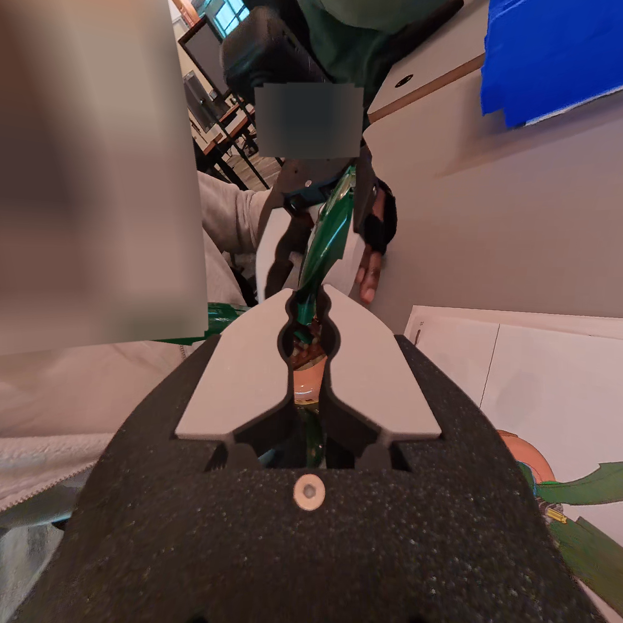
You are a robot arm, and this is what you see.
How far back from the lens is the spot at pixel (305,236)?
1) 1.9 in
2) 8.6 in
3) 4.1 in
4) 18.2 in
2)
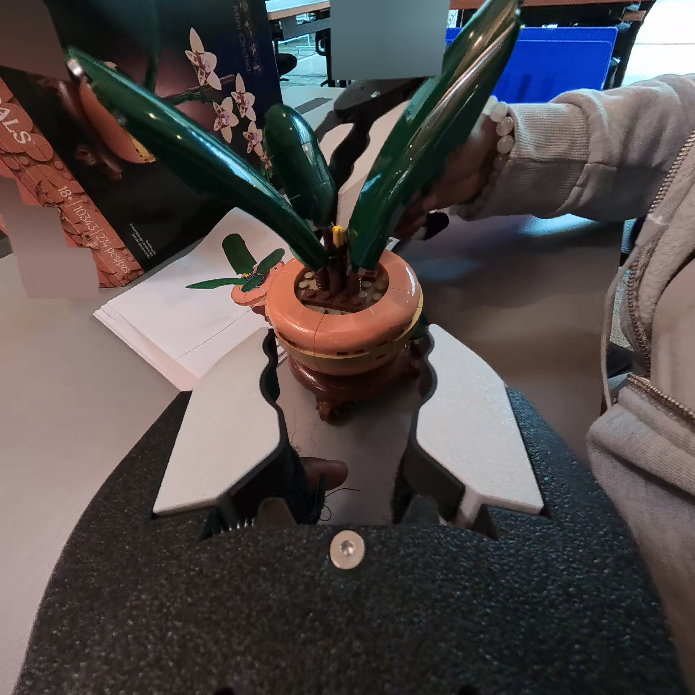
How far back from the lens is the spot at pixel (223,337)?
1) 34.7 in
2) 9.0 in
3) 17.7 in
2)
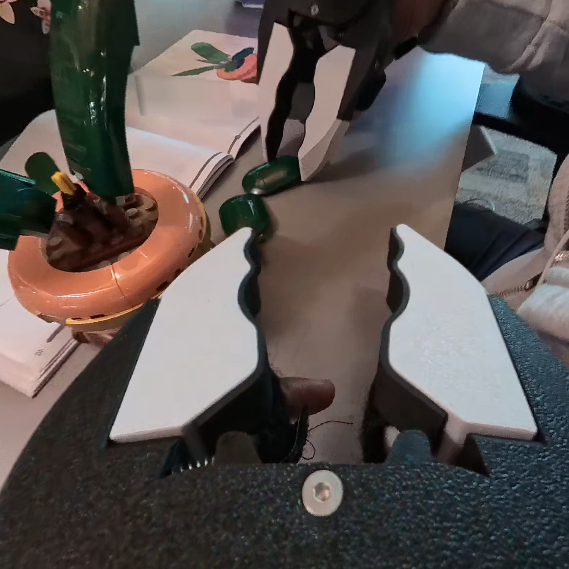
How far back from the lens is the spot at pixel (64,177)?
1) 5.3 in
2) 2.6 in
1)
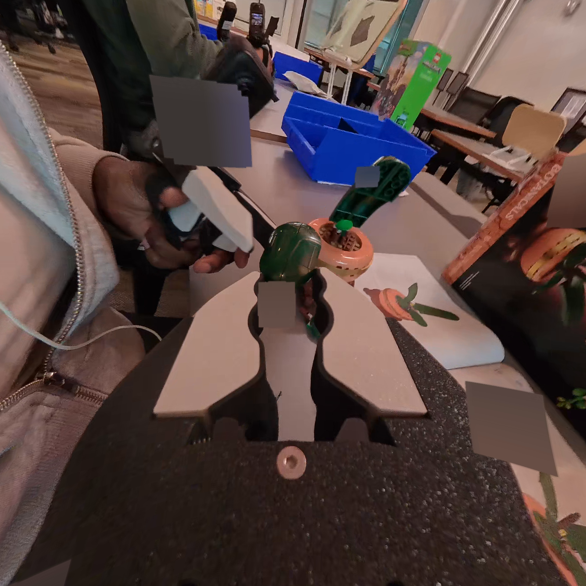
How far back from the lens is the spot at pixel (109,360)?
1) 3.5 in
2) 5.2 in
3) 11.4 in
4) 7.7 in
4)
